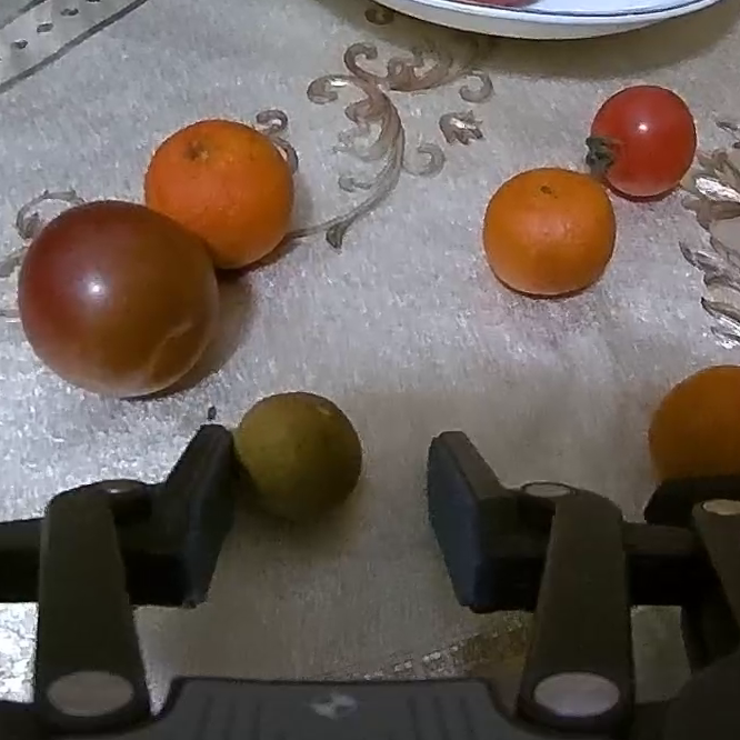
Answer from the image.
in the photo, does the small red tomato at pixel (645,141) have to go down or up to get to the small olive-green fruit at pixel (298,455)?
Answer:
Down
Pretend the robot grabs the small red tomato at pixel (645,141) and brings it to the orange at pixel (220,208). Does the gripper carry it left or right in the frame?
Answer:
Left
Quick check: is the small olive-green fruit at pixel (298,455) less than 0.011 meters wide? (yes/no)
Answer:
No
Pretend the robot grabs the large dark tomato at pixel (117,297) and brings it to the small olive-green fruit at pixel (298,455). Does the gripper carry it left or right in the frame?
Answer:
Right
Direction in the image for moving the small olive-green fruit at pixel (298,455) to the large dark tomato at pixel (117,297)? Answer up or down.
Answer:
Up
